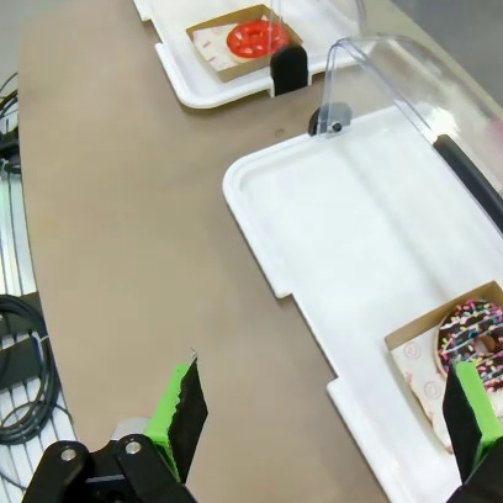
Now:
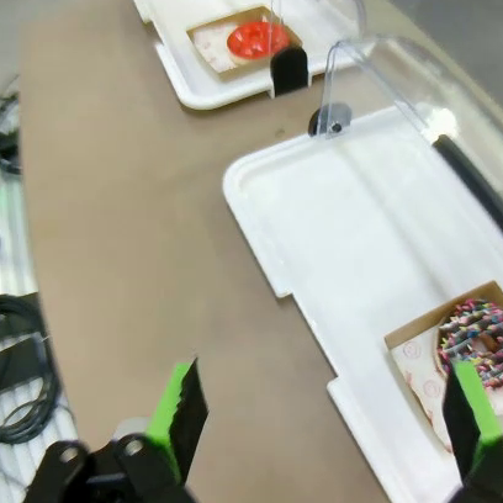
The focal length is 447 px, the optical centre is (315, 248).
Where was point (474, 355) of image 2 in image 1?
[475, 356]
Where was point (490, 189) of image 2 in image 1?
[489, 189]
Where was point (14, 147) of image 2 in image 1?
[13, 146]
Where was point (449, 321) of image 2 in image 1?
[449, 321]
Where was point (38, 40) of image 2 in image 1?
[37, 39]
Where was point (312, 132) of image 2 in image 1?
[312, 132]
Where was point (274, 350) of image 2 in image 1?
[273, 351]
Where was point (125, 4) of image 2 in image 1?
[124, 3]
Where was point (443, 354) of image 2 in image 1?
[443, 355]
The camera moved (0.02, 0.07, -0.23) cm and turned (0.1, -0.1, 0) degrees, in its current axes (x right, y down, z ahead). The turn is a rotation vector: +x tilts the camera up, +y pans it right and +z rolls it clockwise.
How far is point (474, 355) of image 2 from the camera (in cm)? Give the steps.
In image 1: (475, 356)
Lens distortion: too large to triangulate
Depth by eye ≈ 40.7 cm
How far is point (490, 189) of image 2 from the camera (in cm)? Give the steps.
In image 1: (489, 189)
Lens distortion: too large to triangulate
Depth by eye ≈ 29.9 cm
